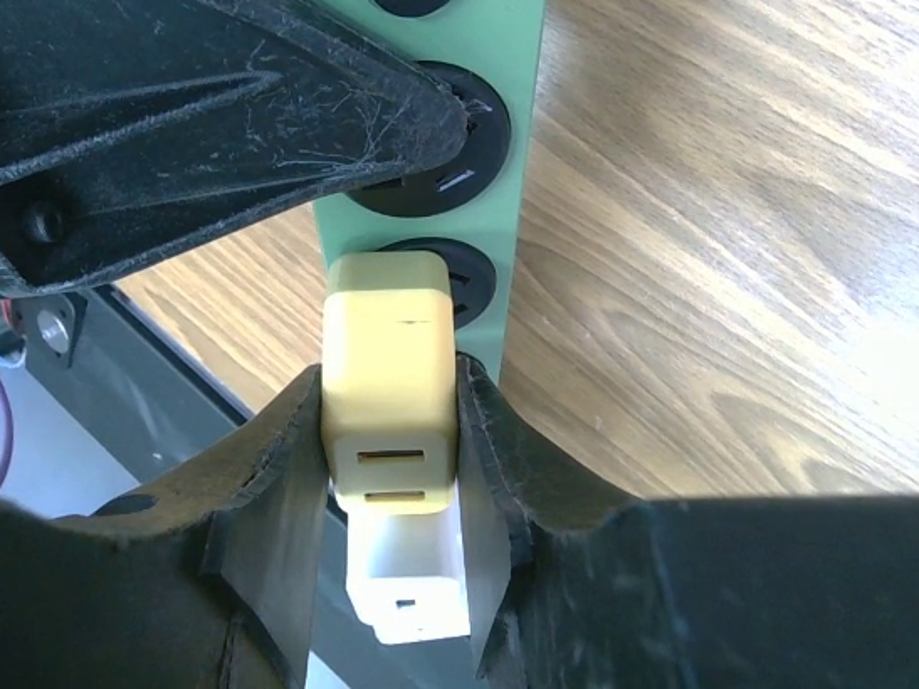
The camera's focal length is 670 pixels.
(1) what length is the yellow plug seen at (387, 331)
A: 4 in
B: 2 in
Solution: B
(2) Estimate the yellow plug seen at (387, 331)'s real width, not how big it looks in the image.
A: 2 in
B: 4 in
C: 1 in
Solution: C
